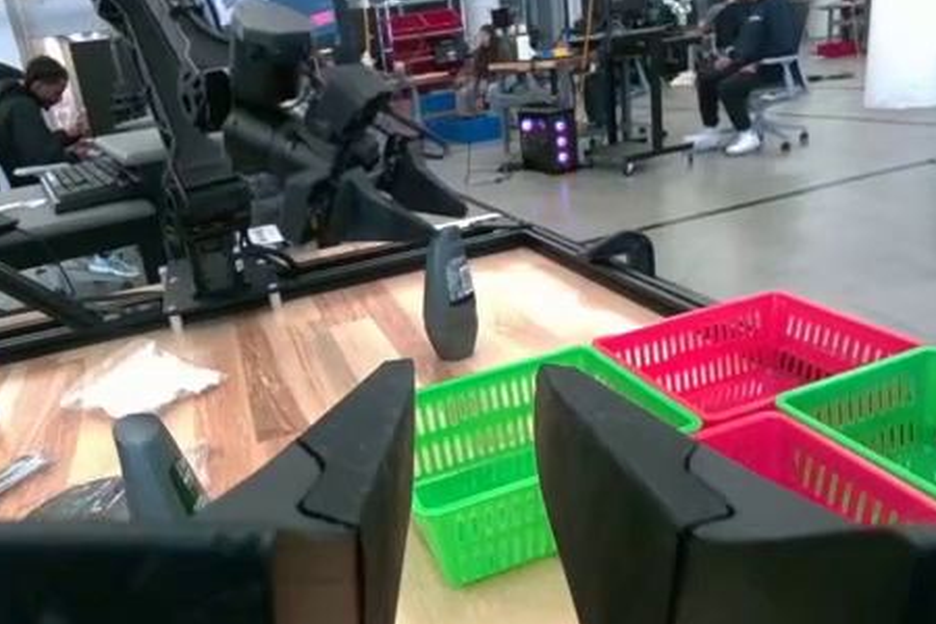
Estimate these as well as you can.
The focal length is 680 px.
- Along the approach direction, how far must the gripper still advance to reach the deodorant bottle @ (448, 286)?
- 392 millimetres
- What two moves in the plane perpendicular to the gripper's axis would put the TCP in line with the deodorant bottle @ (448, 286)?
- 17 millimetres to the right, 141 millimetres down
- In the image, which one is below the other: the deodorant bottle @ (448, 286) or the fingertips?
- the fingertips
